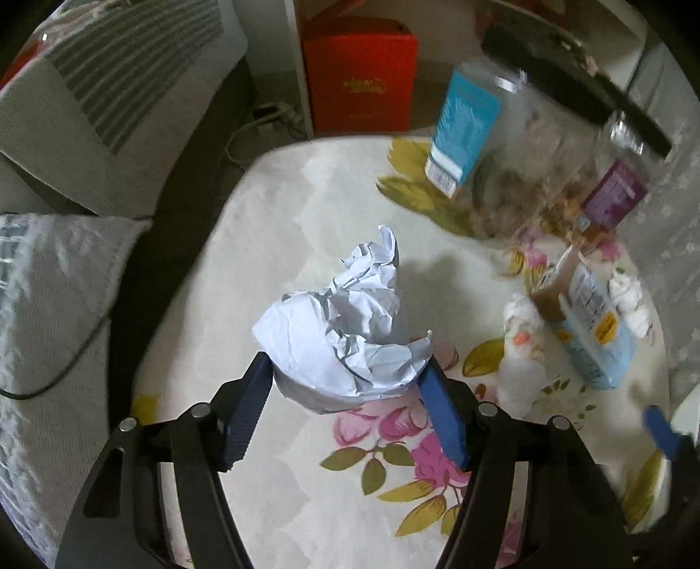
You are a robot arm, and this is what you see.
What depth does the camera see pixel (203, 198) at? Answer in a sentence.
Pixel (203, 198) appears at a camera distance of 483 millimetres.

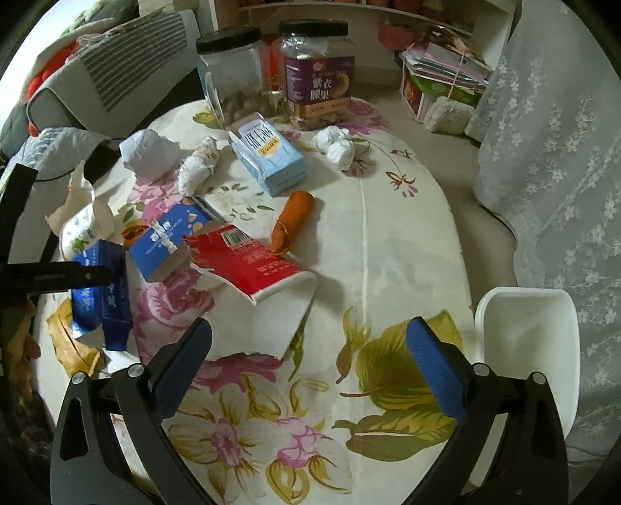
What depth does the camera see pixel (349, 342) at? Answer in a sentence.
Pixel (349, 342) appears at a camera distance of 189 millimetres.

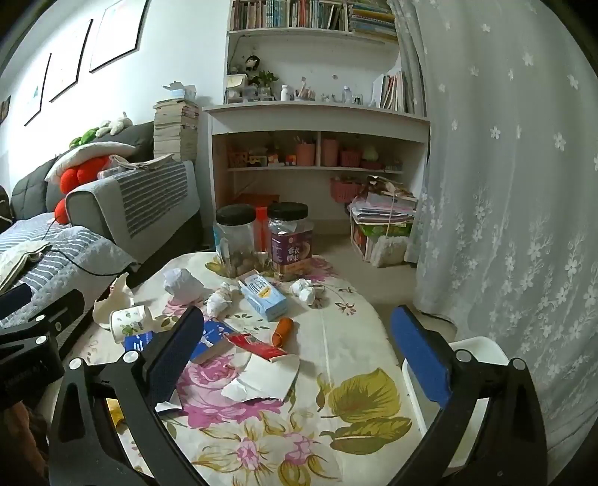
What depth does the camera see pixel (226, 303) at? Answer in a sentence.
Pixel (226, 303) appears at a camera distance of 433 millimetres.

